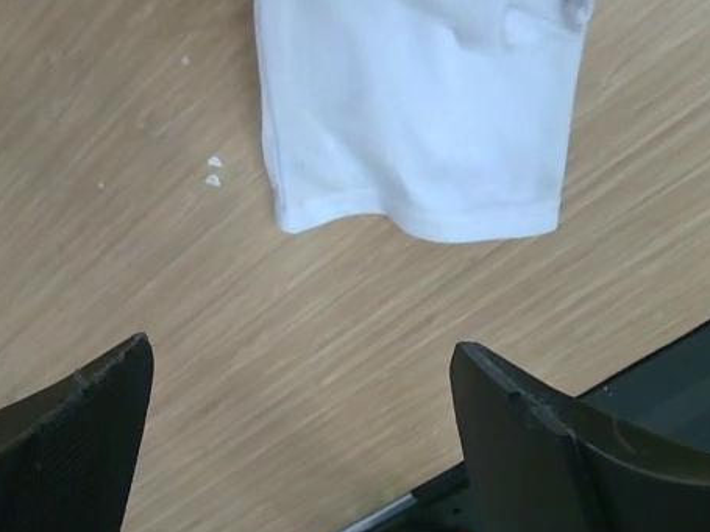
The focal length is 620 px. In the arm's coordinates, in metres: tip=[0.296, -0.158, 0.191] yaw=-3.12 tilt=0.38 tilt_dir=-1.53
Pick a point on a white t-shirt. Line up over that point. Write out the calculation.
White t-shirt: at (420, 21)
Where the gripper would land: (311, 142)
Offset right in the picture ~ 0.046 m
Offset up in the picture ~ 0.058 m
Picture right, in the arm's axes = (cos(yaw), sin(yaw)) = (cos(-3.12), sin(-3.12)) = (-1.000, -0.022)
Picture up, in the arm's axes = (-sin(yaw), cos(yaw)) = (0.022, -1.000)
Move = offset right * picture right + offset up * picture up = 0.046 * (-1.000, -0.022) + 0.058 * (0.022, -1.000) = (-0.045, -0.059) m
Target = tip + move = (0.296, -0.158) + (-0.045, -0.059) = (0.251, -0.217) m
Length of the move = sqrt((-0.045)**2 + (-0.059)**2) = 0.074 m
Lined up to begin with (within 0.02 m)? 0.074 >= 0.02, so no
